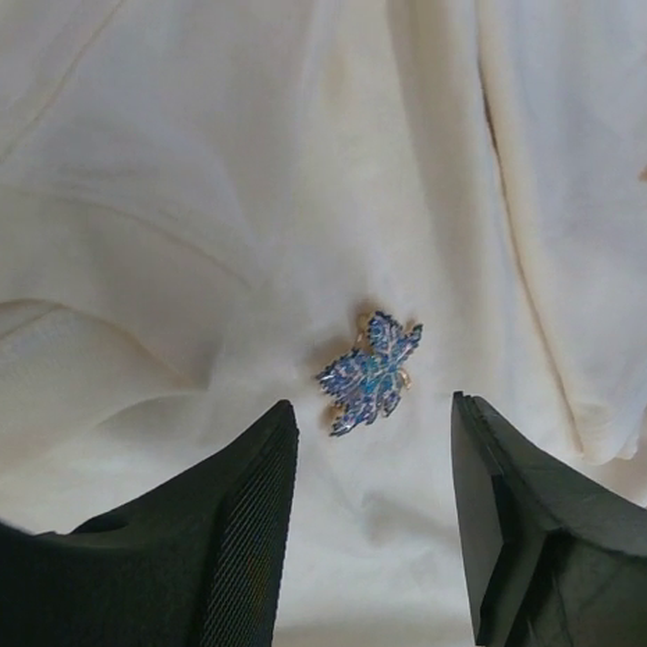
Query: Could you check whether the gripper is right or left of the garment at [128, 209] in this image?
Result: Right.
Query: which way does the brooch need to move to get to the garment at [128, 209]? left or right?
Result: Left.
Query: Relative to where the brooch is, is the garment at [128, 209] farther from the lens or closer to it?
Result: Closer.
